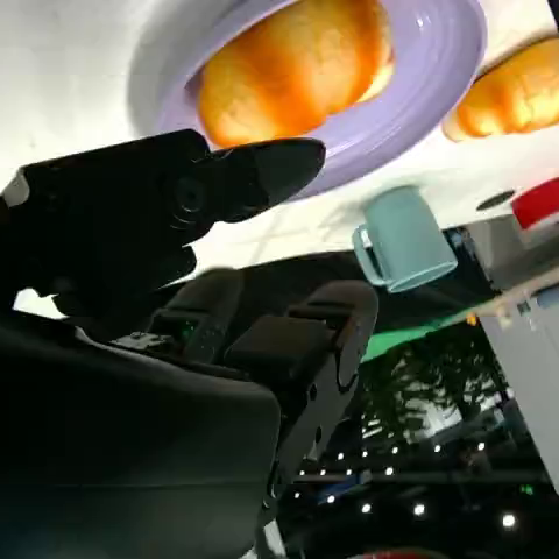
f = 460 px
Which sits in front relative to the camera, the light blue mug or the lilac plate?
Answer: The lilac plate
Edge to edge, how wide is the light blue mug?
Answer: 9.2 cm
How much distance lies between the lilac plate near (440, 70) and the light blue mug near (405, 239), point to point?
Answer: 20.5 cm
